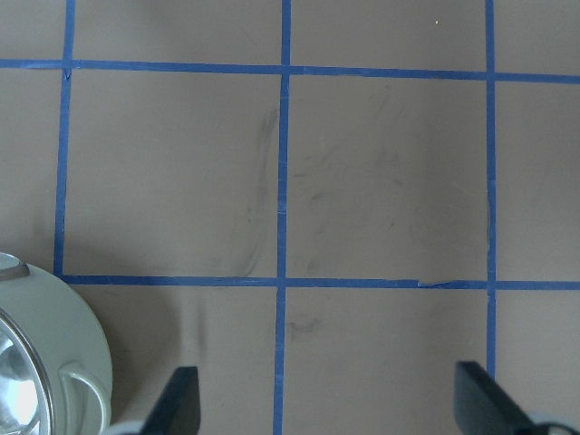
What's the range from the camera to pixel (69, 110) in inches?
18.2 inches or so.
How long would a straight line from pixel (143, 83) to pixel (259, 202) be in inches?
That's roughly 7.3 inches.
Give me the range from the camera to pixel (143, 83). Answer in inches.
I'd say 18.4 inches.
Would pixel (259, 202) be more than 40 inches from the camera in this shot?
No.
